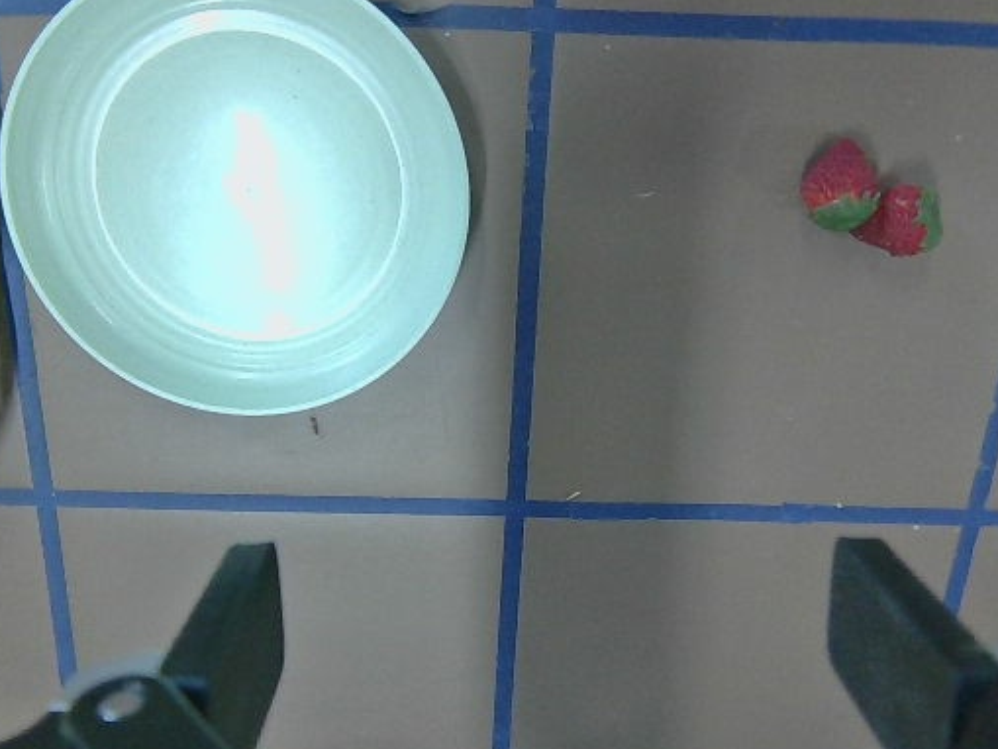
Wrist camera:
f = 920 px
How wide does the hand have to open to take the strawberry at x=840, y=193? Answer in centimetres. Approximately 3 centimetres.
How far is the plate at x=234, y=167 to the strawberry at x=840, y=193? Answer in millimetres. My estimate is 261 millimetres.
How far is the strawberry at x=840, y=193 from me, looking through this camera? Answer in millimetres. Roughly 388 millimetres from the viewpoint.
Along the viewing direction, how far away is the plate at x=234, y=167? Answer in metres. It's 0.40 metres away.
